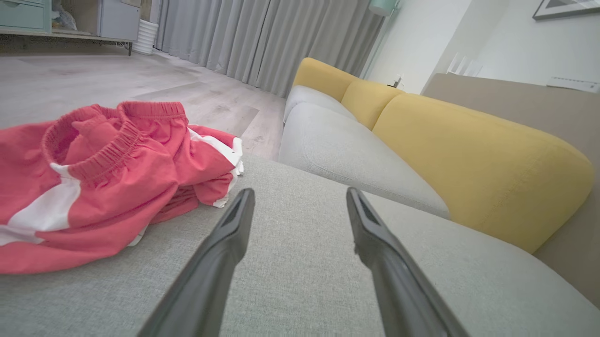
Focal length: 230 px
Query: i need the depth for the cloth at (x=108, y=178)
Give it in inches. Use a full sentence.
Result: Measured from the camera, the cloth at (x=108, y=178) is 7.1 in away.
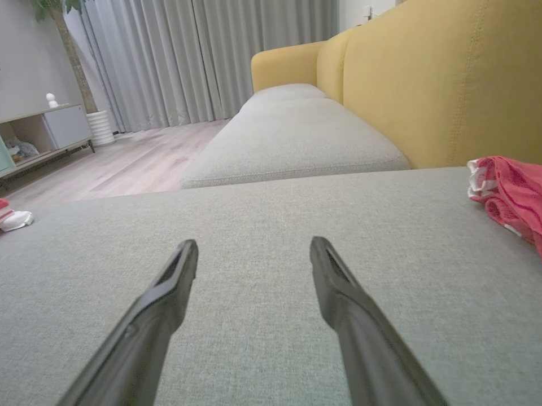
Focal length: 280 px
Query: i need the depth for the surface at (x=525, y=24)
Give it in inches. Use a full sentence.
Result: Measured from the camera, the surface at (x=525, y=24) is 18.7 in away.
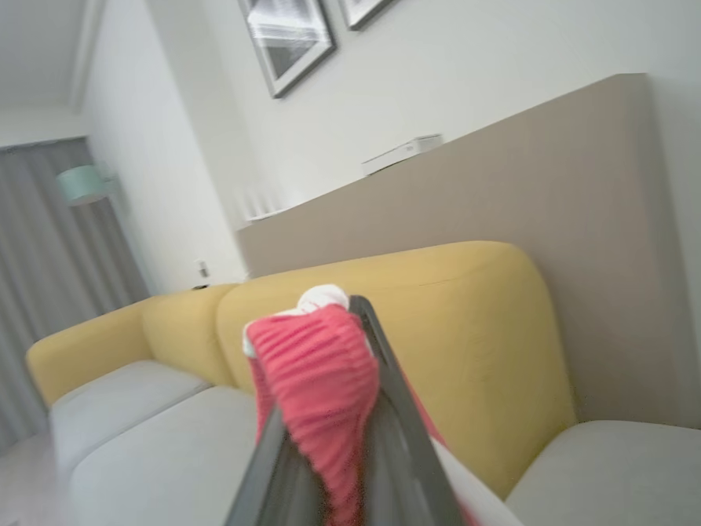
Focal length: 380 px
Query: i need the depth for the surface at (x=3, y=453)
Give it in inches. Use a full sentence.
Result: Measured from the camera, the surface at (x=3, y=453) is 97.9 in away.
